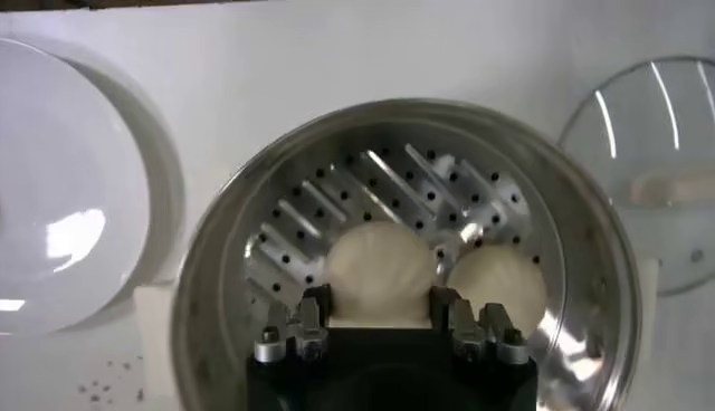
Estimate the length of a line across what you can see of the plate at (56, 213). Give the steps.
Physical span ≈ 28.0 cm
Edge pixels: (74, 69), (74, 323)
Apparent span = 323 - 69 = 254 px
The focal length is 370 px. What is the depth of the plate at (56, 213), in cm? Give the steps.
Depth = focal length × physical span / apparent span = 370 × 28.0 / 254 = 40.8 cm
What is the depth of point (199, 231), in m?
0.216
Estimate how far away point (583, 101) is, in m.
0.444
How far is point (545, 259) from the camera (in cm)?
29.8
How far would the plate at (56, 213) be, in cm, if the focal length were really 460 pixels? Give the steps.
Depth = focal length × physical span / apparent span = 460 × 28.0 / 254 = 50.7 cm
